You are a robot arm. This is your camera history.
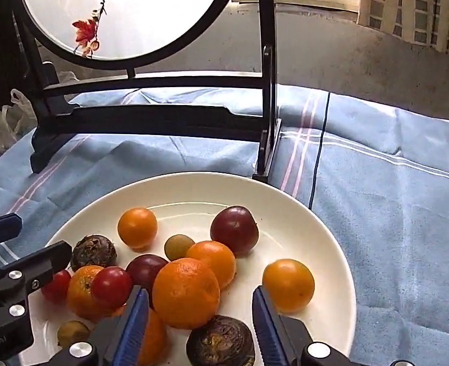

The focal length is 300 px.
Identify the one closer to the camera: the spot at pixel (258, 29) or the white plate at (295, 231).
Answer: the white plate at (295, 231)
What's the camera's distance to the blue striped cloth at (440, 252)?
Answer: around 23.5 cm
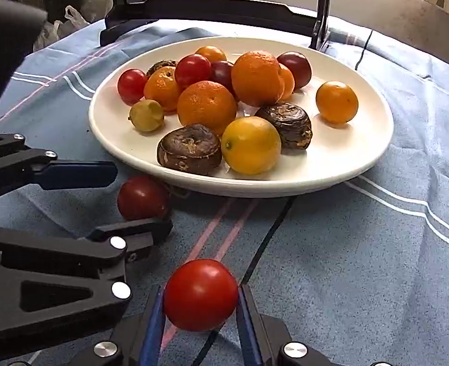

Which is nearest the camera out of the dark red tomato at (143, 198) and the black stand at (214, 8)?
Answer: the dark red tomato
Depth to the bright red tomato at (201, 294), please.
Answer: around 10.3 cm
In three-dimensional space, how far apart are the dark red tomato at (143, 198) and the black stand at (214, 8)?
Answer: around 36.9 cm
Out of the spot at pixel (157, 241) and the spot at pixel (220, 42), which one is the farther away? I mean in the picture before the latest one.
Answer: the spot at pixel (220, 42)
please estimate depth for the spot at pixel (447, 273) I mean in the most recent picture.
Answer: around 15.1 cm
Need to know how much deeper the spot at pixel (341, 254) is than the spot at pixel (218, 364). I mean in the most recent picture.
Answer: around 4.2 cm
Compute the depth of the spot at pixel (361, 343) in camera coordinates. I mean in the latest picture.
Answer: around 12.4 cm
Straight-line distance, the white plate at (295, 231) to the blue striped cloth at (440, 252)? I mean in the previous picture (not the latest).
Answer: around 16.0 cm
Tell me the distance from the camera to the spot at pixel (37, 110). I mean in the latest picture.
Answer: around 27.0 cm
